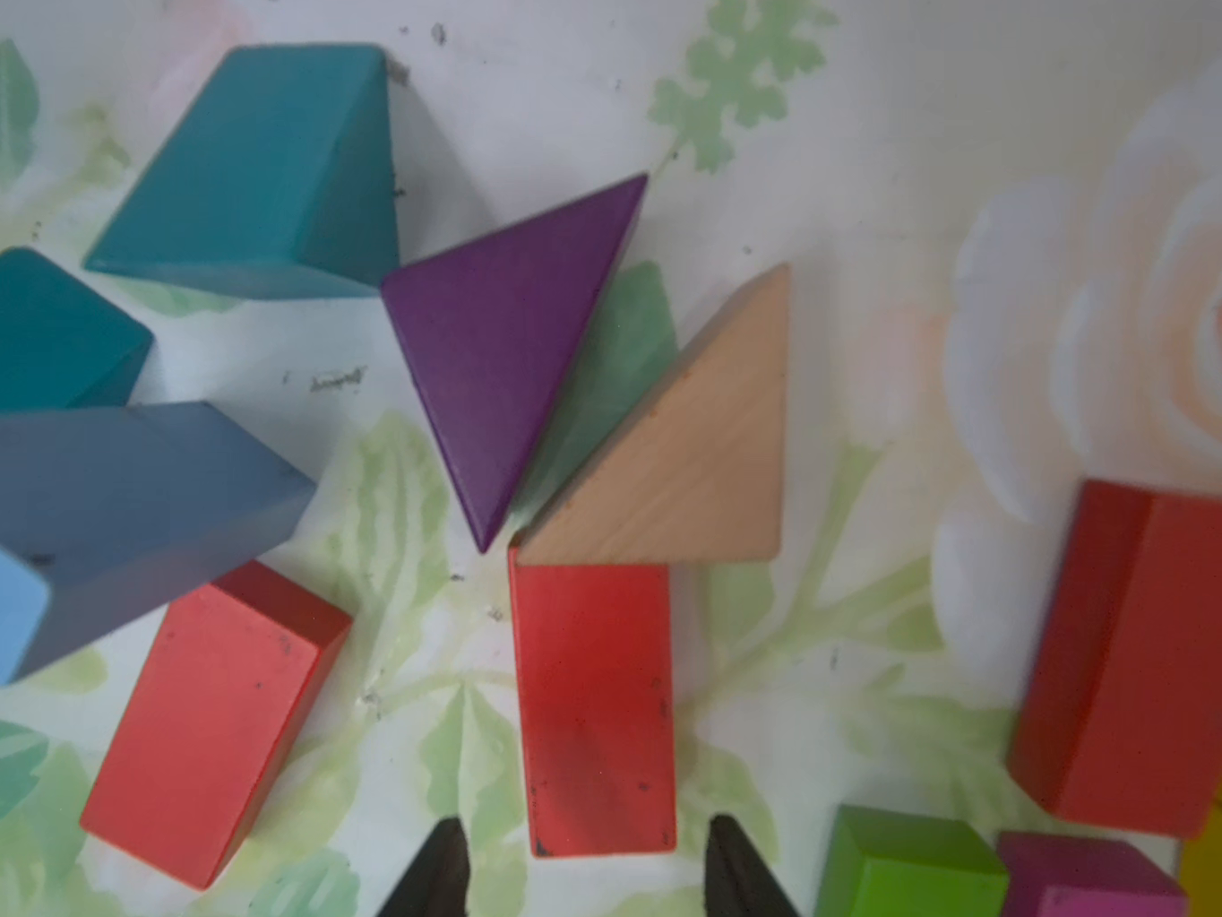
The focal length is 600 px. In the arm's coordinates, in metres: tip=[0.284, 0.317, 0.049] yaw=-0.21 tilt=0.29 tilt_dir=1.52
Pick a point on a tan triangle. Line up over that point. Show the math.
Tan triangle: at (680, 459)
Going straight down, the gripper lands at: (594, 755)
Error right in the picture: about 0.014 m
Error up in the picture: about 0.056 m
Picture right, in the arm's axes = (cos(yaw), sin(yaw)) = (cos(-0.21), sin(-0.21)) = (0.978, -0.208)
Picture up, in the arm's axes = (-sin(yaw), cos(yaw)) = (0.208, 0.978)
Move = error right * picture right + error up * picture up = 0.014 * (0.978, -0.208) + 0.056 * (0.208, 0.978) = (0.025, 0.052) m
Target = tip + move = (0.284, 0.317) + (0.025, 0.052) = (0.309, 0.369) m
Length of the move = sqrt(0.025^2 + 0.052^2) = 0.058 m
Lined up already (within 0.02 m)? 0.058 >= 0.02, so no
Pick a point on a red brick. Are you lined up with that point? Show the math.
Red brick: at (591, 699)
Going straight down, the gripper lands at: (594, 755)
Error right in the picture: about 0.000 m
Error up in the picture: about 0.011 m
Picture right, in the arm's axes = (cos(yaw), sin(yaw)) = (cos(-0.21), sin(-0.21)) = (0.978, -0.208)
Picture up, in the arm's axes = (-sin(yaw), cos(yaw)) = (0.208, 0.978)
Move = error right * picture right + error up * picture up = 0.000 * (0.978, -0.208) + 0.011 * (0.208, 0.978) = (0.002, 0.011) m
Target = tip + move = (0.284, 0.317) + (0.002, 0.011) = (0.286, 0.328) m
Length of the move = sqrt(0.002^2 + 0.011^2) = 0.011 m
Lined up (within 0.02 m)? 0.011 < 0.02, so yes
